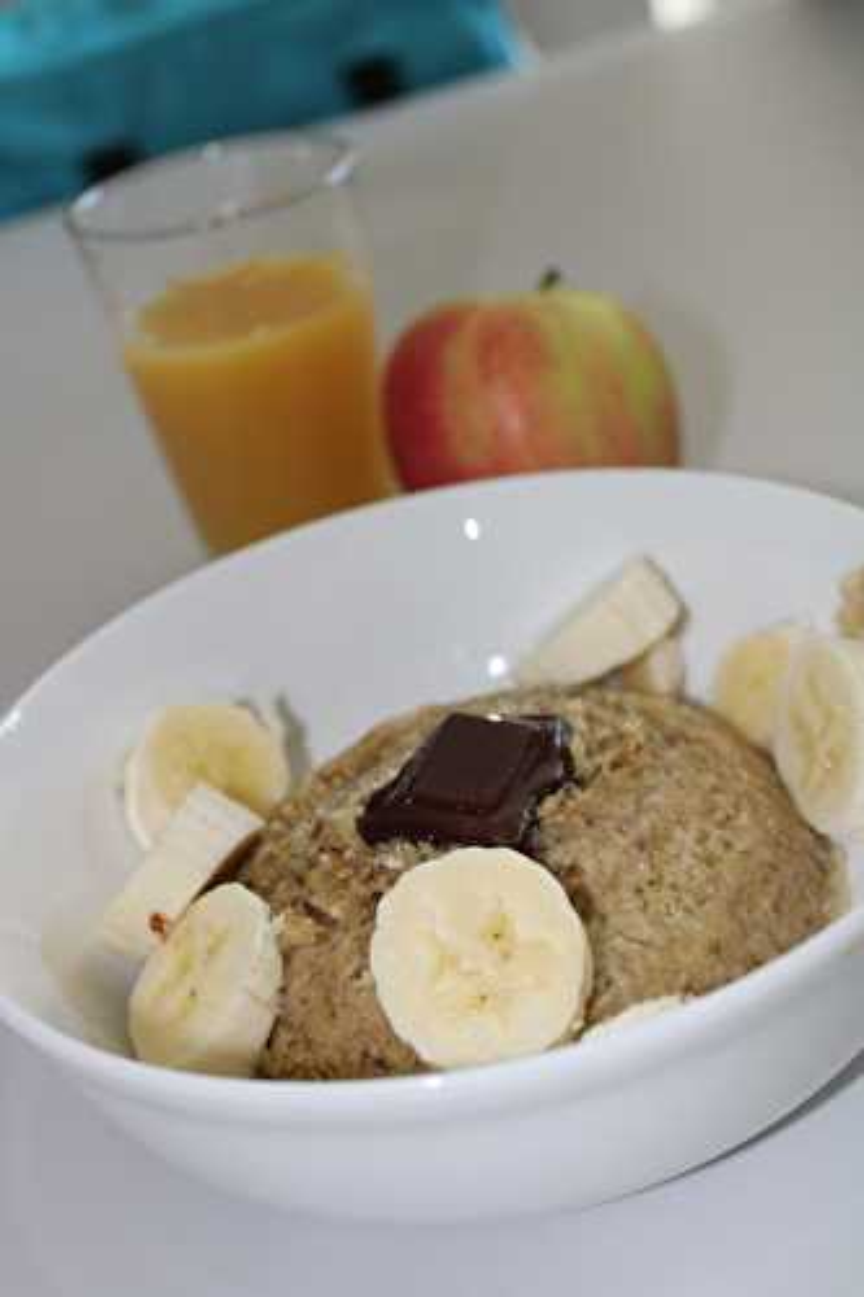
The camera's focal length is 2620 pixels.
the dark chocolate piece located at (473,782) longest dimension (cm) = 4
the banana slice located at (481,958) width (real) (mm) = 33
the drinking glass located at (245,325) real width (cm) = 6
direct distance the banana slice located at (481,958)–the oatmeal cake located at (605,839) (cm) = 4
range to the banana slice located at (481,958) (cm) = 39
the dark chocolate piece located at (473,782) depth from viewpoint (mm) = 423
